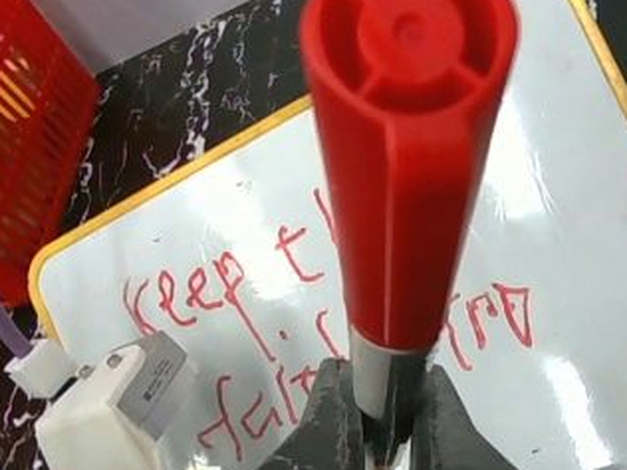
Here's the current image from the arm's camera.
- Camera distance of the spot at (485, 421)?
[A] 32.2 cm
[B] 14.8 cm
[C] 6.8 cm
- [A]
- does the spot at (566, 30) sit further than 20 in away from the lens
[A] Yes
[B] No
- [B]
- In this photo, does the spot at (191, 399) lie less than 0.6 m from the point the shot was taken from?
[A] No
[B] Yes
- [B]
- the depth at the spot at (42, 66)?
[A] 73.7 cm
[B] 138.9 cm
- [A]
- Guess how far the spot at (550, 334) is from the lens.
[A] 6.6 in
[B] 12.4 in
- [B]
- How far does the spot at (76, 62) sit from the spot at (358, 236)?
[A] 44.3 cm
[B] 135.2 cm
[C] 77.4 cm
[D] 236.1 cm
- [C]
